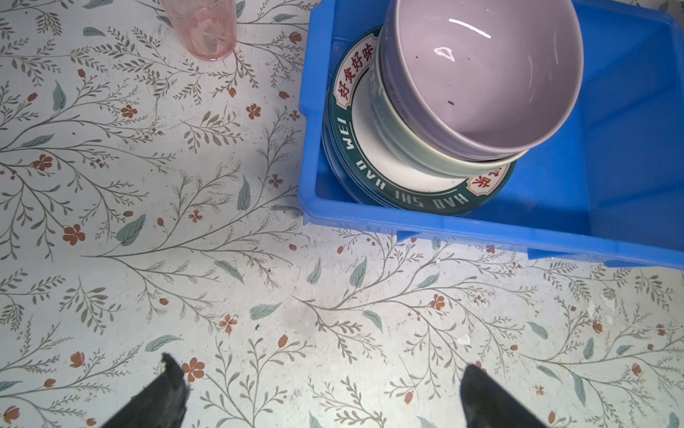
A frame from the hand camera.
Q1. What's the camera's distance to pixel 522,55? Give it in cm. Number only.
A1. 25.4

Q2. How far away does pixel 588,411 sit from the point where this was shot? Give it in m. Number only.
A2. 0.311

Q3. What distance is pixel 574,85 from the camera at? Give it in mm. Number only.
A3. 224

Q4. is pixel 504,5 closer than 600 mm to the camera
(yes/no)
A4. Yes

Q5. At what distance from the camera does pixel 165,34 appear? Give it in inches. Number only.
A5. 12.2

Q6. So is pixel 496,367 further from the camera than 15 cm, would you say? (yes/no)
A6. Yes

